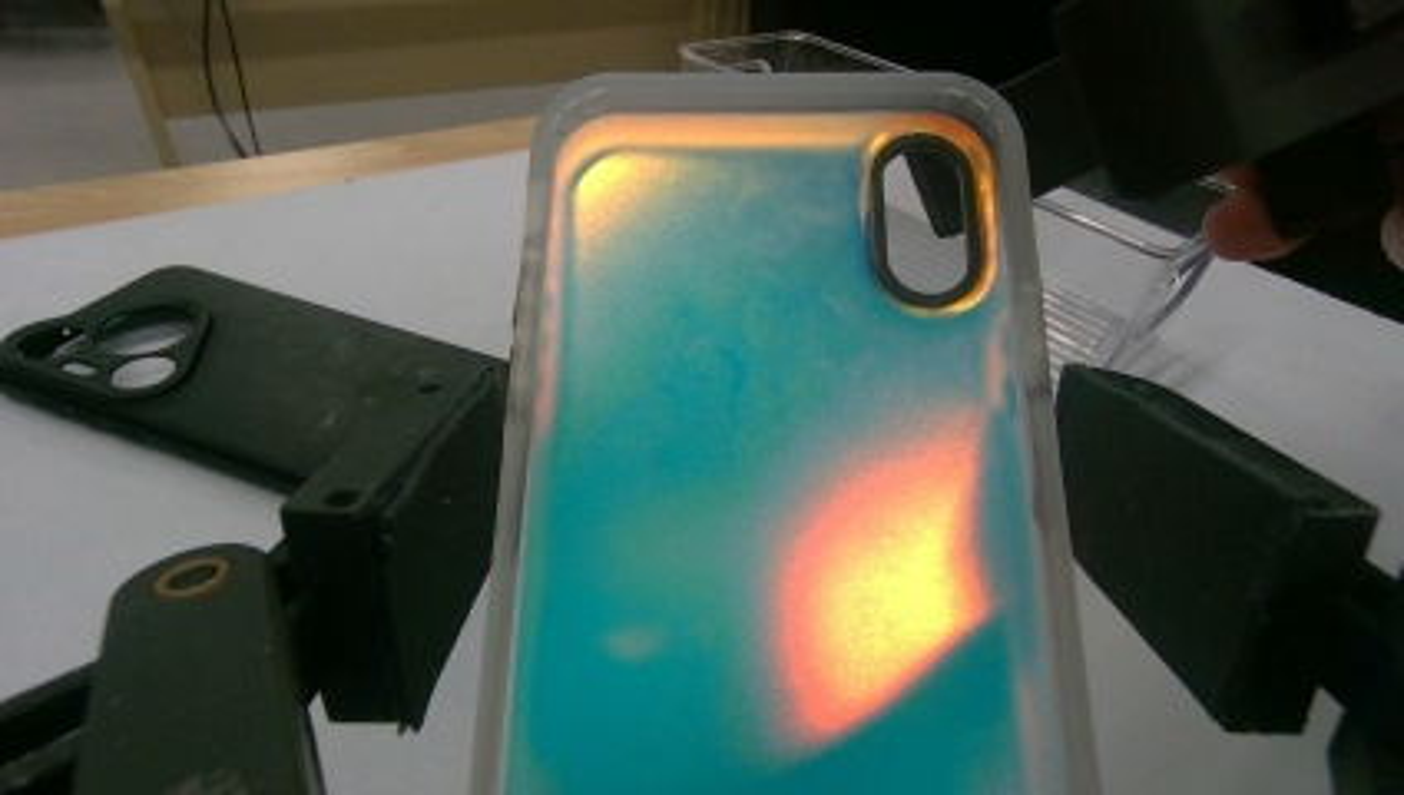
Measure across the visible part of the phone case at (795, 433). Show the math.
Physical size ~ 6.4 cm
Endpoints: (506, 432), (1049, 435)
Size in pixels = sqrt((1049 - 506)**2 + (435 - 432)**2) = 543 px
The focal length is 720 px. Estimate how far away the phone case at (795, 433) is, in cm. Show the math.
Distance = focal length * physical size / size in pixels = 720 * 6.4 / 543 = 8.5 cm
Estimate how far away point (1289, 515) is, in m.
0.064
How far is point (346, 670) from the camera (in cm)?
7.2
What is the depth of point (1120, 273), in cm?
35.1
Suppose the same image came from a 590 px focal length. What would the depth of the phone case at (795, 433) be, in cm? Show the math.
Distance = focal length * physical size / size in pixels = 590 * 6.4 / 543 = 7.0 cm
